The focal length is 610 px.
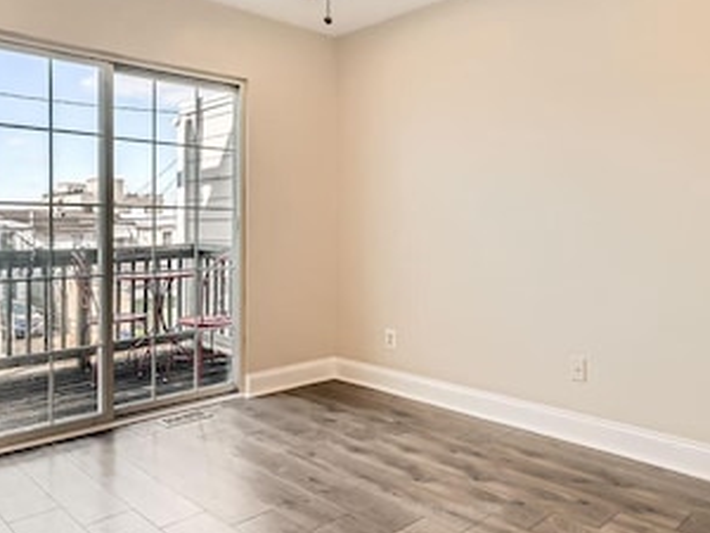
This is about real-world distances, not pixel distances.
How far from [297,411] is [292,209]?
1321 mm

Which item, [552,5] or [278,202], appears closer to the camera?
[552,5]

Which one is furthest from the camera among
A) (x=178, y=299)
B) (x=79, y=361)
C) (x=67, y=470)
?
(x=178, y=299)

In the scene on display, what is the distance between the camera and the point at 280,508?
8.00 ft

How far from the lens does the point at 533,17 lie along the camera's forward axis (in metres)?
3.26

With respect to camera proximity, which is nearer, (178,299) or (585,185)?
(585,185)

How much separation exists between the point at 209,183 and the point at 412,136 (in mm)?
1351

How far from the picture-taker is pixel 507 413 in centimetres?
351

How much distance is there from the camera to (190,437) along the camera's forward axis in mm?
3182

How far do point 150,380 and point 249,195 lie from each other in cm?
129

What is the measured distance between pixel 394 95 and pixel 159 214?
67.3 inches

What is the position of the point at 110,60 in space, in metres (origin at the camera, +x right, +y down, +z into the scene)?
(-1.36, -1.14, 3.19)

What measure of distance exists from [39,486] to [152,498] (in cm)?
52

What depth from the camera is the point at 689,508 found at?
2544 millimetres

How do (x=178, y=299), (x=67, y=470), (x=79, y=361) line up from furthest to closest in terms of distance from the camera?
1. (x=178, y=299)
2. (x=79, y=361)
3. (x=67, y=470)

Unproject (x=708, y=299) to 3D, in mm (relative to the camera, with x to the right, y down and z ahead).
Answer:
(1538, 133, 2783)

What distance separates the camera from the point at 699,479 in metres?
2.81

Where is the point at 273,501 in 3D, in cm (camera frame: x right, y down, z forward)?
(-34, 93, 250)

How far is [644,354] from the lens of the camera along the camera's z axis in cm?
299

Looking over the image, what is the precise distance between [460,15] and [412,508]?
8.94ft

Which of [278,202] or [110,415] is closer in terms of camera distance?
[110,415]

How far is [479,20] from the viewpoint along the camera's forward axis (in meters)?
3.50

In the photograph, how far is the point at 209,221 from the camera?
3863 mm
